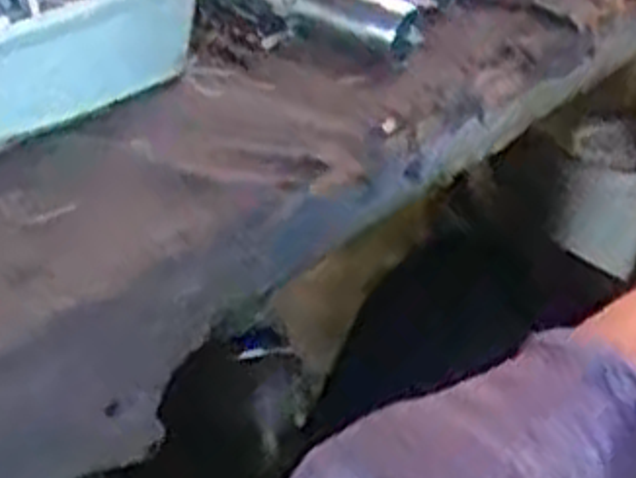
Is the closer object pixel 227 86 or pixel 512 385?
pixel 512 385

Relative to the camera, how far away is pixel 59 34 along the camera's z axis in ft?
1.429

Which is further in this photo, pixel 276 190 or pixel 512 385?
pixel 276 190

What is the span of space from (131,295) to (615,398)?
5.76 inches

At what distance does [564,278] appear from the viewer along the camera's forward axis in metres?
1.027

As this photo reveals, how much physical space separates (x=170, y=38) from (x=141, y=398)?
13.6 centimetres

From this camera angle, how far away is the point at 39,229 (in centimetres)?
40.8

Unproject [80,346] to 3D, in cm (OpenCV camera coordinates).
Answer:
(-7.1, 3.2, 39.4)

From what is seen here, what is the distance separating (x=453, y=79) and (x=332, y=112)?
5.8cm

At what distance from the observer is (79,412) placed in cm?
40.7

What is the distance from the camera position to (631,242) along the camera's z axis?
40.51 inches

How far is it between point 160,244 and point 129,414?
0.058 m

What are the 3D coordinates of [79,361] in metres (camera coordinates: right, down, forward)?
(-0.072, 0.037, 0.397)

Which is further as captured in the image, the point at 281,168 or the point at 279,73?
the point at 279,73

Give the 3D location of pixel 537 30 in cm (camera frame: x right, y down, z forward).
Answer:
(8.8, -8.4, 55.1)

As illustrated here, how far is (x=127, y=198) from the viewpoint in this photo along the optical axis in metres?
0.421

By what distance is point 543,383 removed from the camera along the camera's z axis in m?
0.359

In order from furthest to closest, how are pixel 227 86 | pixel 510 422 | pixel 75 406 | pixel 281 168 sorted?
pixel 227 86, pixel 281 168, pixel 75 406, pixel 510 422

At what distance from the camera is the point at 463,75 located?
0.523m

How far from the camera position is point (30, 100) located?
0.437m

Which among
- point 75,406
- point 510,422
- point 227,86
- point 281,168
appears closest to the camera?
point 510,422

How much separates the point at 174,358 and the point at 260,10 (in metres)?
0.165

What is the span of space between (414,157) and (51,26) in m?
0.147
